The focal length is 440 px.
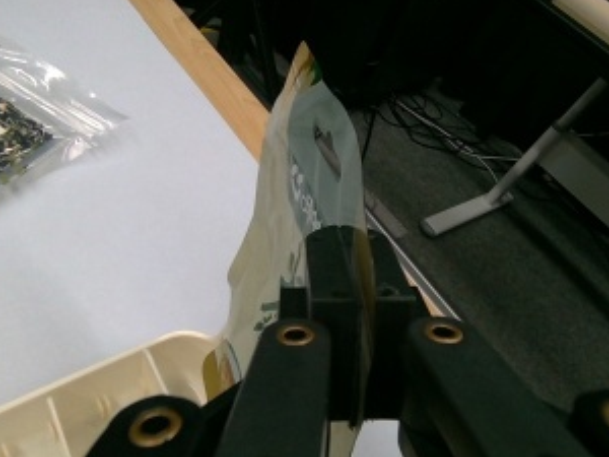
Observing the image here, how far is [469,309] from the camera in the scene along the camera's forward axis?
132.4 cm

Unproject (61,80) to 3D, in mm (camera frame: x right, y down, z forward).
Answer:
(-211, -129, 382)

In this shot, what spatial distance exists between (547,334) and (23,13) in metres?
1.498

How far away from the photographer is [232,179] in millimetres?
408

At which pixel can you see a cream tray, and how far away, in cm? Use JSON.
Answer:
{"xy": [29, 423], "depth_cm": 21.8}

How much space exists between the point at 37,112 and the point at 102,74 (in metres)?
0.098

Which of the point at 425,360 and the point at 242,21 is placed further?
the point at 242,21

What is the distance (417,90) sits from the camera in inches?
80.42

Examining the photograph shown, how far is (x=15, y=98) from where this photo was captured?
0.363 metres

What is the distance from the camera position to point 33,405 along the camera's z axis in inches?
8.29

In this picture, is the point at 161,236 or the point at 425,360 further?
the point at 161,236

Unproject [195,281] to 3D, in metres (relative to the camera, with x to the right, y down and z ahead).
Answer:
(-0.082, 0.040, 0.333)

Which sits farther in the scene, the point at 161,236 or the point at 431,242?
the point at 431,242

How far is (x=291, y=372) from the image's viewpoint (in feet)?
0.208

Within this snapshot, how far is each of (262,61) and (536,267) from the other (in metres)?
1.205

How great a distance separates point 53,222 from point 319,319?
12.19 inches

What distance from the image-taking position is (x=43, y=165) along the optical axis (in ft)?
1.132

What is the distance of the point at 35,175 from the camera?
342 millimetres
